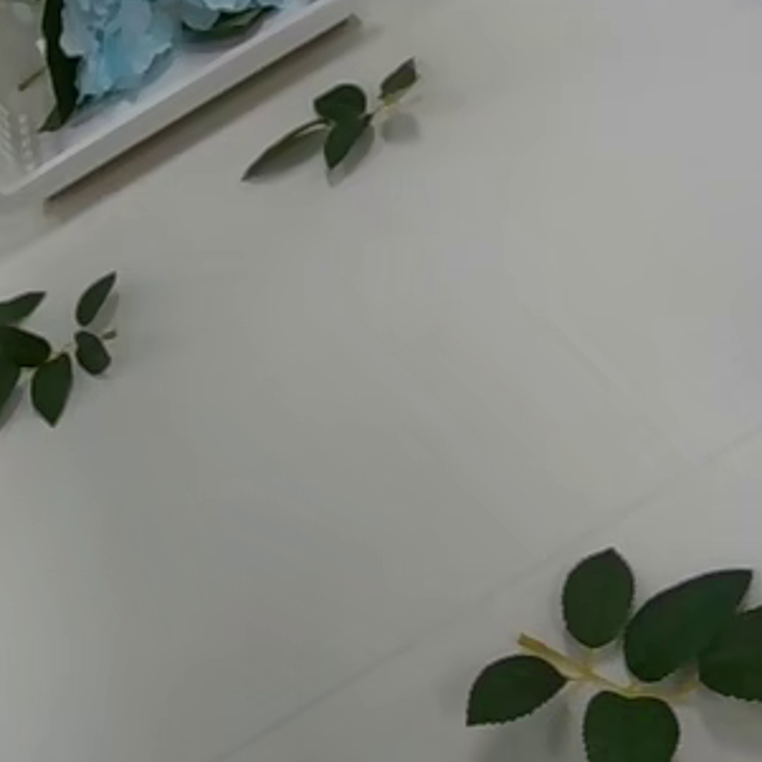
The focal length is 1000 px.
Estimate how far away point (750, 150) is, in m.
0.530
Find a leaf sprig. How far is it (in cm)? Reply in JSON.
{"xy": [629, 740], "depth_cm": 33.6}
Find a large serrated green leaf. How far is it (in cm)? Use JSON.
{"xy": [674, 629], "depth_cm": 37.1}
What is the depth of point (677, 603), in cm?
37.8
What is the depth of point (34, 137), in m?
0.905
